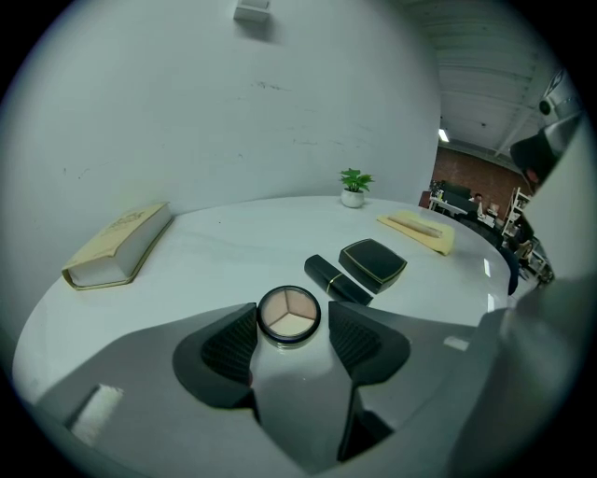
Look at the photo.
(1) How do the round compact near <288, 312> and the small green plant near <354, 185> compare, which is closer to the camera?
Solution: round compact
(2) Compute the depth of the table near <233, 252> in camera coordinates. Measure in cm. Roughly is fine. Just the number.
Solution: 19
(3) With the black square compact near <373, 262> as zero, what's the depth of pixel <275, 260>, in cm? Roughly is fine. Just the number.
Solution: 3
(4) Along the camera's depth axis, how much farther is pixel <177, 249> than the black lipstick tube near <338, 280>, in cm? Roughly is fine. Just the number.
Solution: 6
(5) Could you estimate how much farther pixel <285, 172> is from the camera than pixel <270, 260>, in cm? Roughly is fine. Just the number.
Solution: 22
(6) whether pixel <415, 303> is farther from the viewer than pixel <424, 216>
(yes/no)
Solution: No.
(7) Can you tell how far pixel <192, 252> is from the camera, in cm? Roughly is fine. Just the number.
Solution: 18
